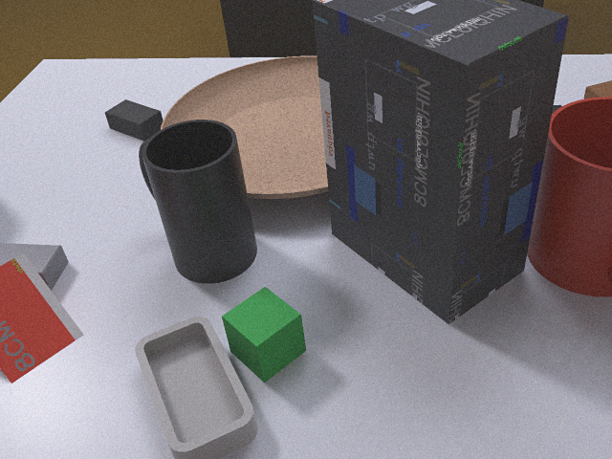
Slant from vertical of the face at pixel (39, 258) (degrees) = 90
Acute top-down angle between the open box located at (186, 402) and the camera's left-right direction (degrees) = 64
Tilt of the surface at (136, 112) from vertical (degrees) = 90
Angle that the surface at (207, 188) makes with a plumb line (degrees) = 0
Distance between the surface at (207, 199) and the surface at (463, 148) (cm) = 18.1
